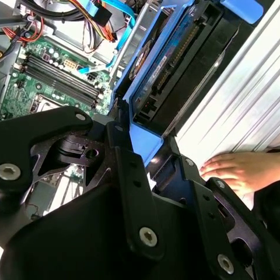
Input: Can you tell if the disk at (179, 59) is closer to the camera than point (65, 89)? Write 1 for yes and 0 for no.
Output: 1
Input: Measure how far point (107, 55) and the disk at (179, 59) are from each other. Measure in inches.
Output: 11.7 in
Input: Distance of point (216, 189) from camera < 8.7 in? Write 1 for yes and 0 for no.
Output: 1
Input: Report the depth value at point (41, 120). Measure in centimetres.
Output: 9.0 cm
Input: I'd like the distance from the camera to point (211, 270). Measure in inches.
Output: 2.6 in
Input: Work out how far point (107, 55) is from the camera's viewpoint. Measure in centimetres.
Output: 39.2 cm
